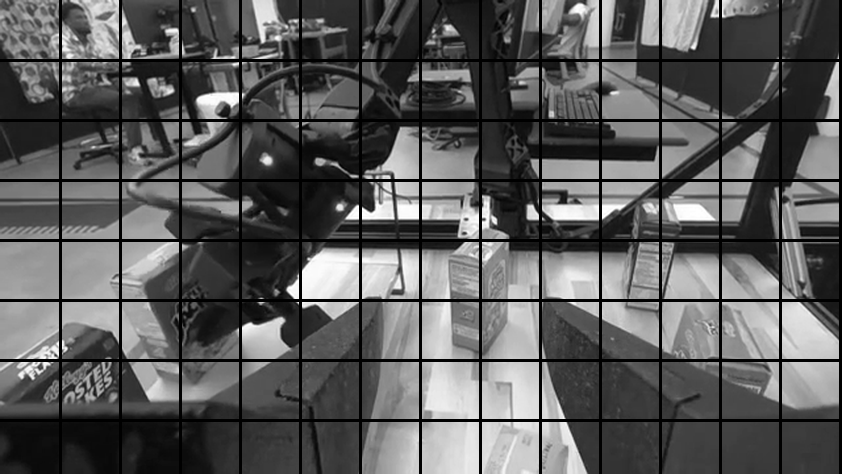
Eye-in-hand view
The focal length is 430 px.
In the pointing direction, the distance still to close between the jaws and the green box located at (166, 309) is 24.2 centimeters.
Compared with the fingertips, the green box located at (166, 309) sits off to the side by 24.6 centimeters to the left.
